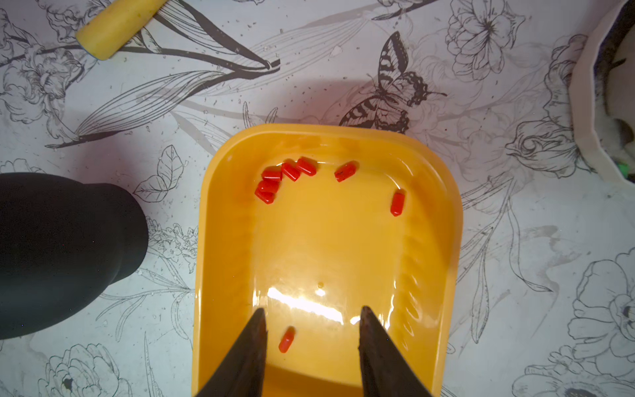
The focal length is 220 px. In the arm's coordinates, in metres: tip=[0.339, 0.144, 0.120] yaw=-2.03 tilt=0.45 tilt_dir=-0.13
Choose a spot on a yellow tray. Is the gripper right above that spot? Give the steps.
Yellow tray: pixel (206, 241)
Spot straight below the gripper: (331, 249)
Offset right in the image ≈ -0.082 m
Offset up in the image ≈ 0.017 m
Image right, in the arm's axes = (cos(yaw), sin(yaw)) = (cos(-2.03), sin(-2.03)) = (-0.443, -0.896)
Image up, in the arm's axes = (-sin(yaw), cos(yaw)) = (0.896, -0.443)
Move = offset right * image right + offset up * image up = -0.082 * (-0.443, -0.896) + 0.017 * (0.896, -0.443) = (0.052, 0.066) m
Goal = tip + move = (0.339, 0.144) + (0.052, 0.066) = (0.391, 0.210) m
Length of the move = sqrt(0.052^2 + 0.066^2) = 0.084 m
Lined up (within 0.02 m)? 0.084 >= 0.02, so no
